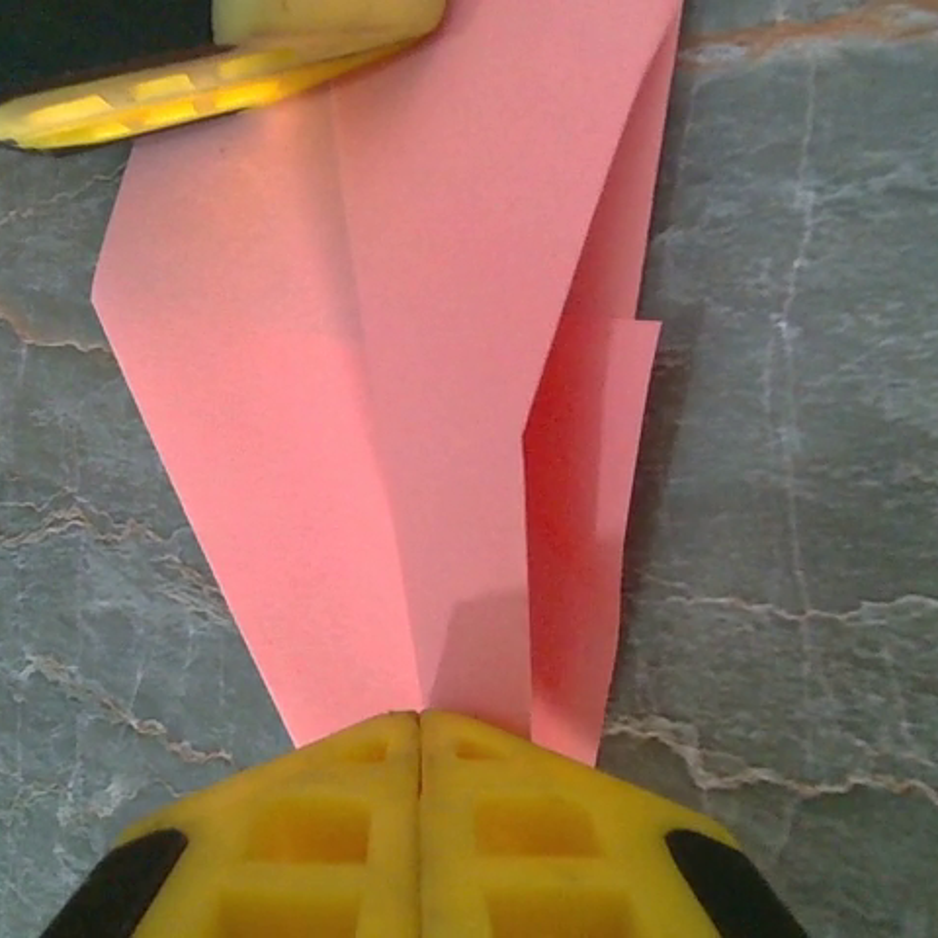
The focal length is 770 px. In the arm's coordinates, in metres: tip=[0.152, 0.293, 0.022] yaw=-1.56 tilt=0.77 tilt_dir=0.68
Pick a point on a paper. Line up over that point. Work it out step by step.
Paper: pixel (366, 284)
Spot straight below the gripper: (463, 734)
Offset right in the image ≈ -0.013 m
Offset up in the image ≈ 0.063 m
Image right, in the arm's axes = (cos(yaw), sin(yaw)) = (cos(-1.56), sin(-1.56)) = (0.011, -1.000)
Image up, in the arm's axes = (-sin(yaw), cos(yaw)) = (1.000, 0.011)
Move = offset right · image right + offset up · image up = -0.013 · (0.011, -1.000) + 0.063 · (1.000, 0.011) = (0.063, 0.014) m
Target = tip + move = (0.152, 0.293) + (0.063, 0.014) = (0.215, 0.307) m
Distance to move = √(0.063² + 0.014²) = 0.065 m
Lined up already (within 0.02 m)? 0.065 ≥ 0.02, so no
